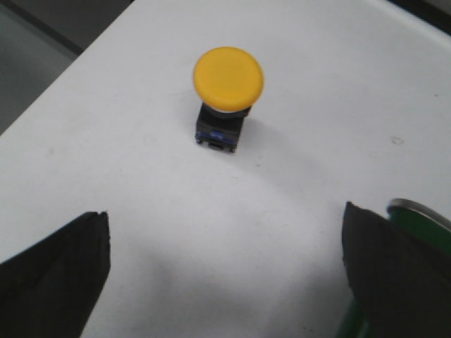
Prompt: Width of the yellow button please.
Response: 1.5 inches

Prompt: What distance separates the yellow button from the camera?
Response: 7.3 inches

